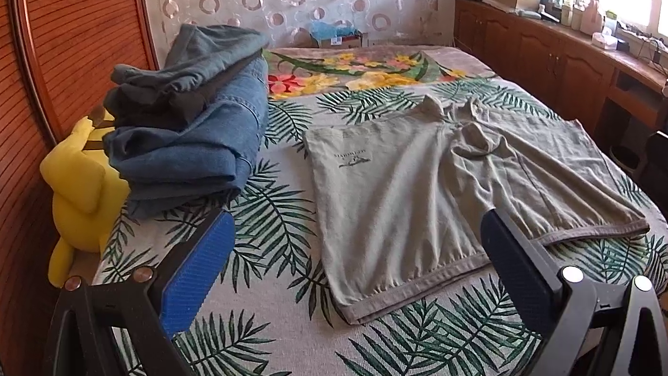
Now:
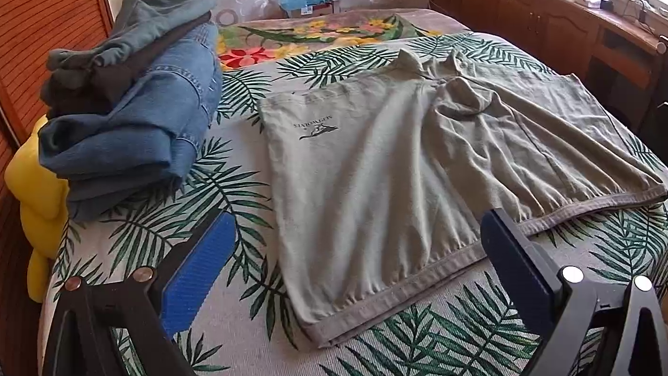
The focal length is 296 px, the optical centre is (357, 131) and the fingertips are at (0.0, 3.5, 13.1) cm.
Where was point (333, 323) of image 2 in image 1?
[362, 306]
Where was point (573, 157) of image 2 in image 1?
[565, 193]
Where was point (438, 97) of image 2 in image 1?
[454, 139]
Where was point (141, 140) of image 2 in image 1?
[212, 156]
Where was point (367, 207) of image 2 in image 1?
[392, 223]
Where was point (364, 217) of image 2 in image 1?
[390, 231]
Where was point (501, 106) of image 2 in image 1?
[507, 149]
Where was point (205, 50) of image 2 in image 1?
[261, 85]
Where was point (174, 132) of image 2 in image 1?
[239, 153]
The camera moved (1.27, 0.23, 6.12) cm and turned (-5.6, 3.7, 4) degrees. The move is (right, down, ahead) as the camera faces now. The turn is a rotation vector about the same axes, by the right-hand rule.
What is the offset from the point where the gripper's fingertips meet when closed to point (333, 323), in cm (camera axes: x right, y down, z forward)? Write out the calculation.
Match in image 1: (362, 306)
Lens distortion: significant, but it mostly cancels in the depth
Corrected for the turn = (362, 306) rotated by (5.6, -3.7, -4) degrees = (354, 269)
Shift in y = 269 − 323 = -54 px
Pixels from centre = 269 − 131 = 138 px
Depth = (focal length × move down − pixels from centre × move ahead) ÷ shift = (296 × 0.23 − 138 × 6.12) ÷ (-54) = (68.08 − 844.56) ÷ (-54) = -776.48 ÷ (-54) = 14.4 cm
Right of the camera ≈ -1.4 cm
Down from the camera ≈ 11.1 cm
From the fingertips = (right, down, depth) − fingertips = (-1.4, 11.1, 14.4) − (0.0, 3.5, 13.1) = (-1.4, 7.6, 1.3) cm
Is that point where the fingertips would close? no
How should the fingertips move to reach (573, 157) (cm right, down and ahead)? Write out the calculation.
Match in image 1: (565, 193)
Lens distortion: too large to triangulate
Depth ≈ 22.7 cm
Right of the camera ≈ 20.8 cm
Down from the camera ≈ 2.5 cm
From the fingertips = (right, down, depth) − fingertips = (20.8, 2.5, 22.7) − (0.0, 3.5, 13.1) = (20.8, -1.0, 9.6) cm
Is that point where the fingertips would close? no
